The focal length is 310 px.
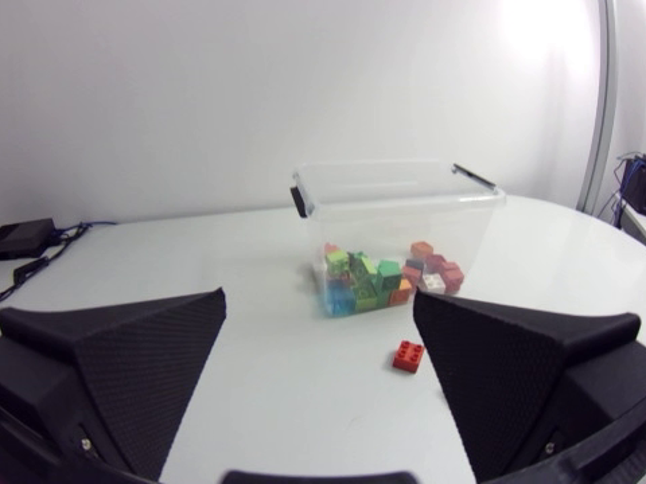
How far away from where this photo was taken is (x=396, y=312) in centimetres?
43.6

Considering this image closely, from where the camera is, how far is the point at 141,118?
57.4 cm

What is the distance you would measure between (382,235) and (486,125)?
69.7cm

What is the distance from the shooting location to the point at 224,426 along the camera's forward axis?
27.1cm

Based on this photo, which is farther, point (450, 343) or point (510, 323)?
point (450, 343)

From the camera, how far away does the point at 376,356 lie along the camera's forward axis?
0.366m

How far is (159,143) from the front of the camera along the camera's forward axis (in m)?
0.615

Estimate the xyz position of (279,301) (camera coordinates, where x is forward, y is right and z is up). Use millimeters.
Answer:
(458, -66, -92)

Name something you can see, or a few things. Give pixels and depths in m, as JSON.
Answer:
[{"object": "container", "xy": [399, 202], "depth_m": 0.341}]

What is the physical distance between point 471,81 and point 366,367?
79.6 cm

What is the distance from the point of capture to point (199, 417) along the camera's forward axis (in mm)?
276

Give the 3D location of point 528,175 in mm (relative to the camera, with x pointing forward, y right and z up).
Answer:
(929, 765, 232)

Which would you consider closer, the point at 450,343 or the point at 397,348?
the point at 450,343

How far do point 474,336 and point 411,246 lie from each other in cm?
32.8

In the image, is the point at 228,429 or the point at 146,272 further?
the point at 146,272

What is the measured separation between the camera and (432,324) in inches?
3.46

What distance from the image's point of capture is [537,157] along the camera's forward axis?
0.900 meters

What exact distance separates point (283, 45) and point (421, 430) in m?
0.734
